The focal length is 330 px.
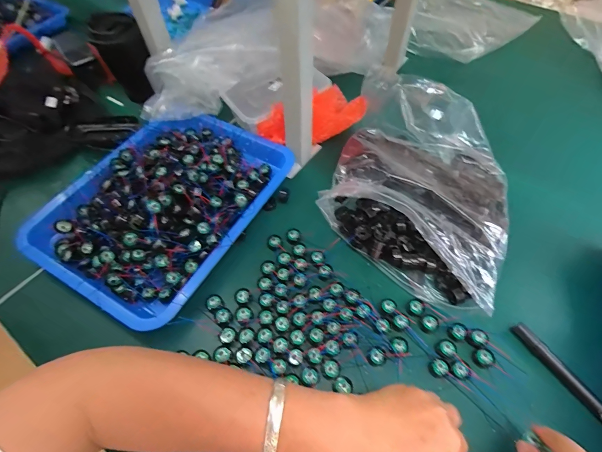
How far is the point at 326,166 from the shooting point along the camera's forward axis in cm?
55.9

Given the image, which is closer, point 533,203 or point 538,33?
point 538,33

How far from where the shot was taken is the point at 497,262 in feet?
1.354

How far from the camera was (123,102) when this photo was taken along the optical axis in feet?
2.057

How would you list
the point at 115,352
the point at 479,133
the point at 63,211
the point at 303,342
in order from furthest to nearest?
the point at 479,133 → the point at 63,211 → the point at 303,342 → the point at 115,352

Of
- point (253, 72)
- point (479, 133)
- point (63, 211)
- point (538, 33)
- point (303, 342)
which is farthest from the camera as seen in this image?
point (538, 33)

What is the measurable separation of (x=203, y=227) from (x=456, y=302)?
1.098ft

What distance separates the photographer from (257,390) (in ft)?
0.834

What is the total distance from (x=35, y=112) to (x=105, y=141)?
123 mm

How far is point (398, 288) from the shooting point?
0.427 meters

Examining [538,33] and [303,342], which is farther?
[538,33]

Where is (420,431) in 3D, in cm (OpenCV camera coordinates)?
(9.1, 15.6, 25.2)

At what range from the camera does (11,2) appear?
0.701 metres

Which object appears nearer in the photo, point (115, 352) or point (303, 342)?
point (115, 352)

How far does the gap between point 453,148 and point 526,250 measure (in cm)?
54.1

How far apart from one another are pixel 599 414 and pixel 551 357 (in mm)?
64

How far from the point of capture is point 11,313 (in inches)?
17.62

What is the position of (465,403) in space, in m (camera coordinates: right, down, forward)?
(0.172, 0.184, 0.345)

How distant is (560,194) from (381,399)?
86.4cm

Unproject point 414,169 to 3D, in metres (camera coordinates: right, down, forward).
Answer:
(0.178, -0.089, 0.517)

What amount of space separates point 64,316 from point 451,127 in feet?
2.185

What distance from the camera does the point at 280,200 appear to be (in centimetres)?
50.9

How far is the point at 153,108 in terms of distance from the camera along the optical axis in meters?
0.511
